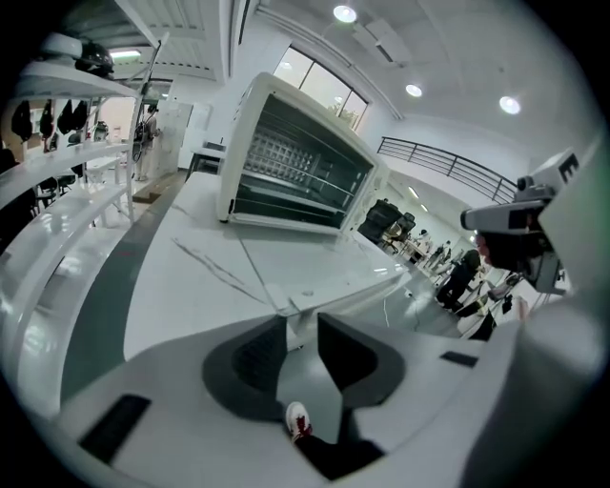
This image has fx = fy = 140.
Tell me the distance from the viewpoint to the door at (314, 268). Answer in centimeters. 27.2cm
Tell me the distance from the viewpoint to the spot at pixel (334, 180). Answer in centimeters. 46.3cm
Tell me the distance from the viewpoint to the spot at pixel (320, 233). Answer in centimeters. 42.9cm
Tell me the distance from the viewpoint to the spot at pixel (389, 226). Answer in centimeters. 192.4cm
Tell me the distance from the viewpoint to the spot at pixel (277, 309). Answer in centimeters. 17.0cm
